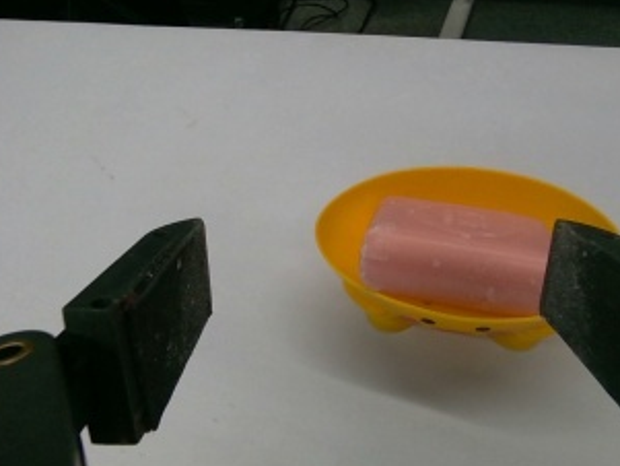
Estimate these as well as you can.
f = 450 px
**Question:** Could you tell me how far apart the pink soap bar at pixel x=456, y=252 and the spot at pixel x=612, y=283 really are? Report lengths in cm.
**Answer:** About 8.7cm.

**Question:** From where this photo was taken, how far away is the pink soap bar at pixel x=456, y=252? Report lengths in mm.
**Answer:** About 163mm.

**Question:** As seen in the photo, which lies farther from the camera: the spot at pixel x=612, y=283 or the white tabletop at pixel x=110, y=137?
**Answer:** The white tabletop at pixel x=110, y=137.

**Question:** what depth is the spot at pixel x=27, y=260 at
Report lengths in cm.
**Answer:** About 30.3cm.

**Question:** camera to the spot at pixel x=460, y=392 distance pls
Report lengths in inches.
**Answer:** About 8.0in.

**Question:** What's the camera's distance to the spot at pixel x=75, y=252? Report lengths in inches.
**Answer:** About 11.7in.

